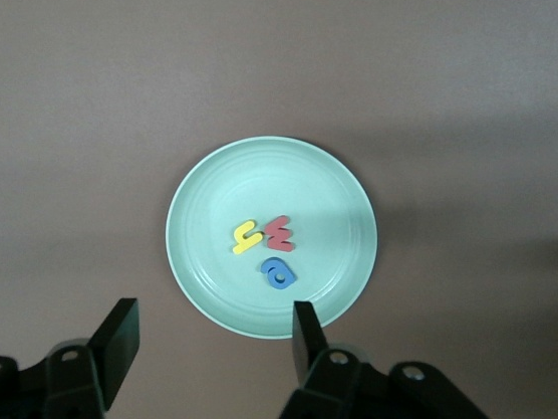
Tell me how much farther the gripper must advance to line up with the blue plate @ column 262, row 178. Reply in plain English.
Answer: Depth-wise, along the approach, the blue plate lies in front of the fingers by 22.4 centimetres.
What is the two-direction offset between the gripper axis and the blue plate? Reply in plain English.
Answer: To point right at the blue plate, I need to shift 3.2 centimetres to the right and 4.7 centimetres up.
